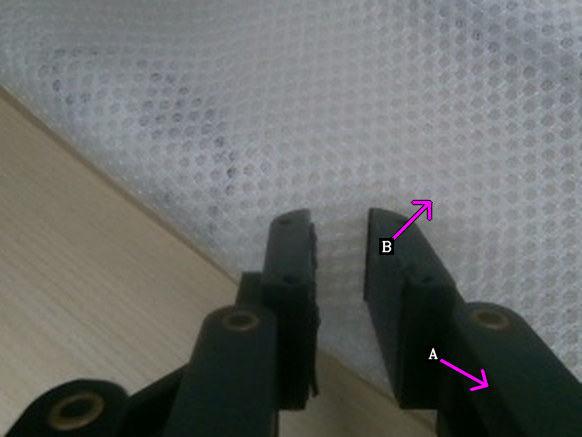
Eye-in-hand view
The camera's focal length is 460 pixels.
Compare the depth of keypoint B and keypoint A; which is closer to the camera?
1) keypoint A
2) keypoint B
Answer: 1
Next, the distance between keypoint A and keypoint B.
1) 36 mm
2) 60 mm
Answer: 2
